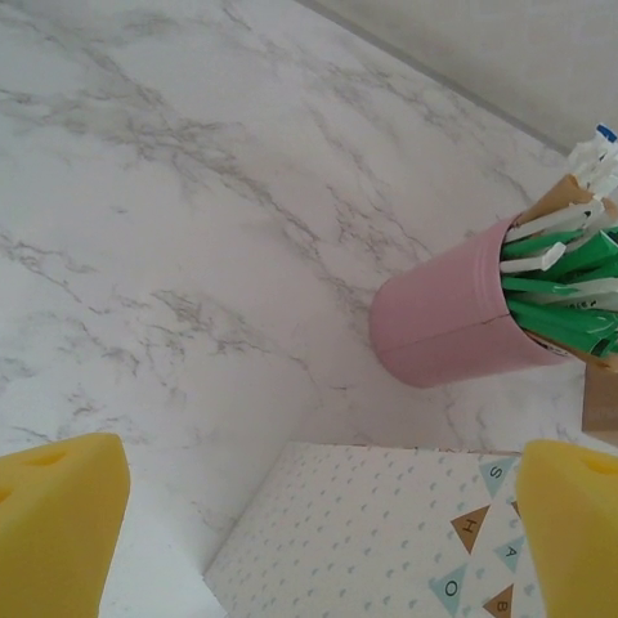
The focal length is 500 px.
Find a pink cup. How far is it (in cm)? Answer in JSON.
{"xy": [442, 325], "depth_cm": 35.3}
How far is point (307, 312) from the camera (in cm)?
41.7
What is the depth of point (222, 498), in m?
0.355
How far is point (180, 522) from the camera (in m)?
0.341
